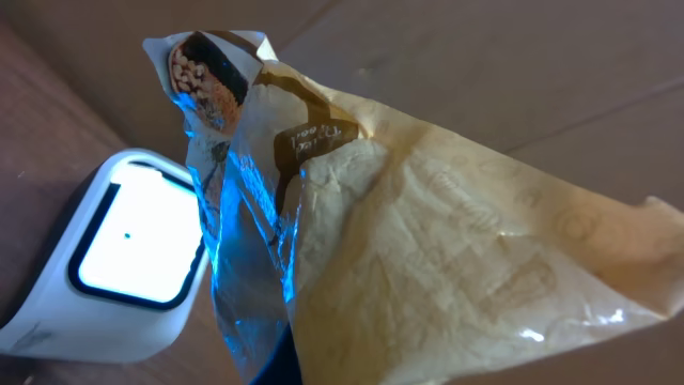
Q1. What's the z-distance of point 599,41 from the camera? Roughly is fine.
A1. Looks like 19 cm.

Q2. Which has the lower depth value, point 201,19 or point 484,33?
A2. Point 484,33, it seems.

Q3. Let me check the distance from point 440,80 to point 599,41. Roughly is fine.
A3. About 9 cm.

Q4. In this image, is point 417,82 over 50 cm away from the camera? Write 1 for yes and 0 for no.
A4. 0

